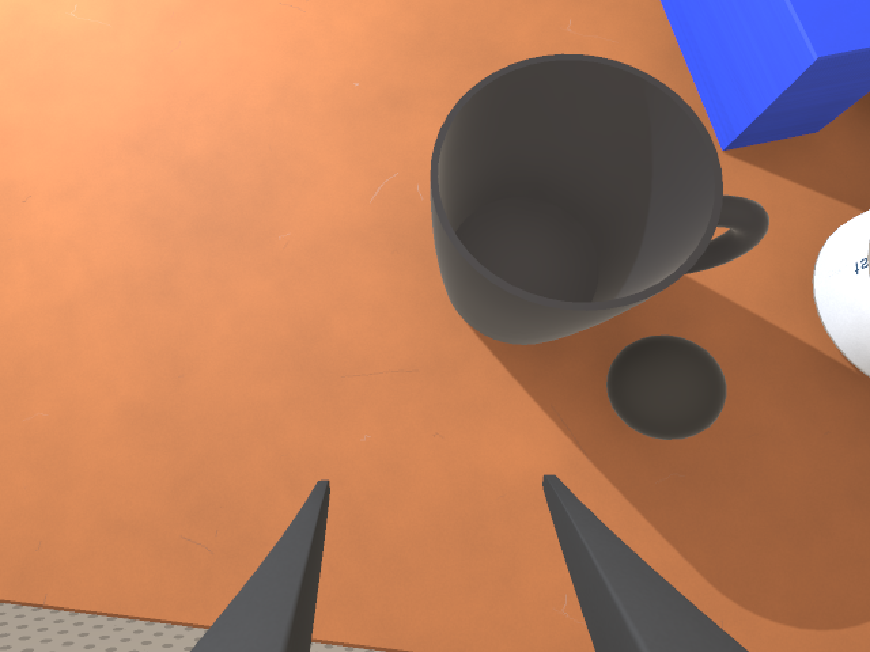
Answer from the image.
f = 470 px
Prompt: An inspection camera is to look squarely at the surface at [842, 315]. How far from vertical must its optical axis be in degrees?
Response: roughly 90°

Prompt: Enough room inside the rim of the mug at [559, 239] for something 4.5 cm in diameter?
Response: yes

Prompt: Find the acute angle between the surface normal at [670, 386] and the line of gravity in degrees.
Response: roughly 21°

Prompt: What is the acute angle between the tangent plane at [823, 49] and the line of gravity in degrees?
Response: roughly 88°

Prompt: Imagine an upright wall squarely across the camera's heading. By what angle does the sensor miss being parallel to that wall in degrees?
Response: roughly 76°

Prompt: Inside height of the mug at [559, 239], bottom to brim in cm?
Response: roughly 7.5 cm

